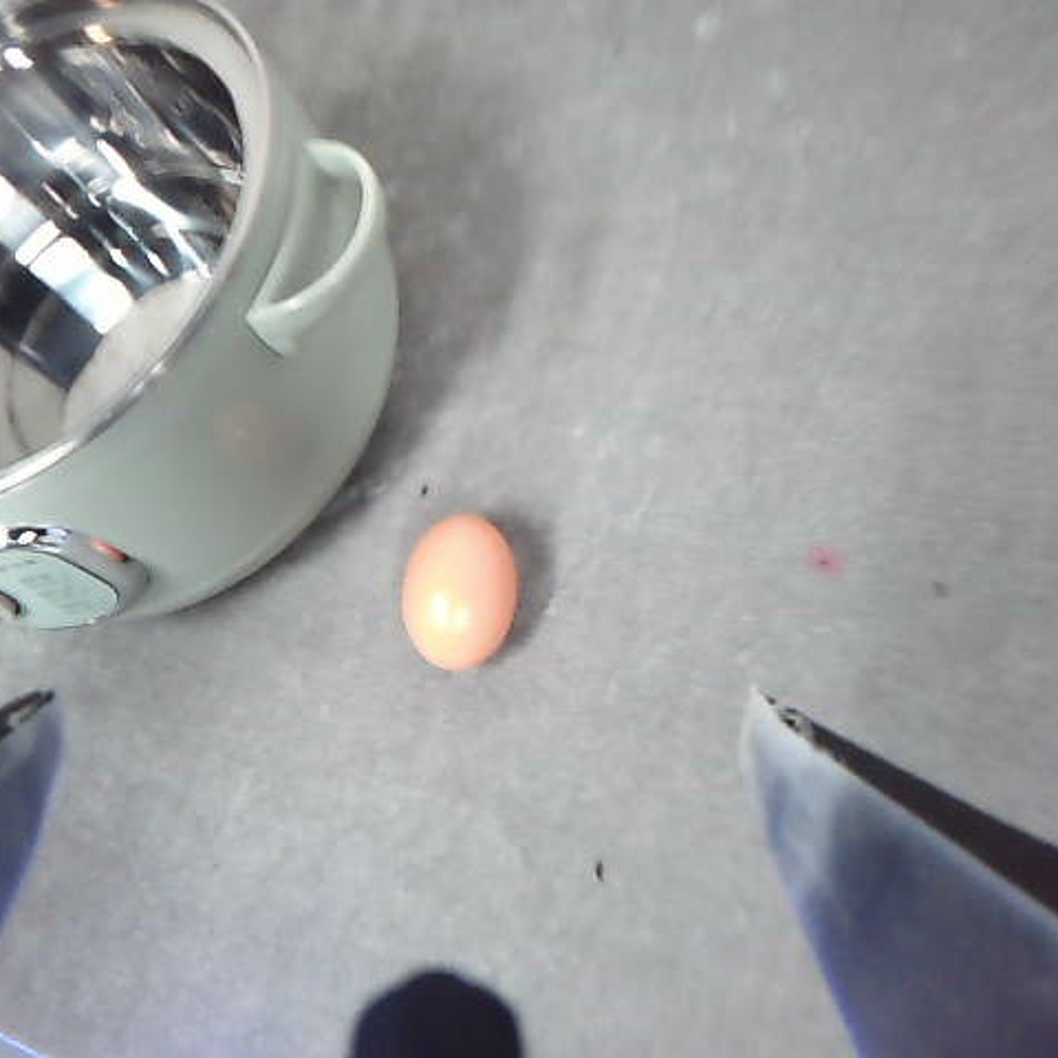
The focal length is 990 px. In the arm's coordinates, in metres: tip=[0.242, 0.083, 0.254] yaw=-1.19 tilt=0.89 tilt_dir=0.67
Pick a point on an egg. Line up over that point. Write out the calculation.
Egg: pixel (463, 591)
Spot straight below the gripper: (663, 933)
Gap right in the picture ~ -0.054 m
Gap up in the picture ~ 0.111 m
Picture right, in the arm's axes = (cos(yaw), sin(yaw)) = (cos(-1.19), sin(-1.19)) = (0.372, -0.928)
Picture up, in the arm's axes = (-sin(yaw), cos(yaw)) = (0.928, 0.372)
Move = gap right * picture right + gap up * picture up = -0.054 * (0.372, -0.928) + 0.111 * (0.928, 0.372) = (0.083, 0.091) m
Target = tip + move = (0.242, 0.083) + (0.083, 0.091) = (0.325, 0.174) m
Length of the move = sqrt(0.083**2 + 0.091**2) = 0.123 m
Already lined up (within 0.02 m)? 0.123 >= 0.02, so no
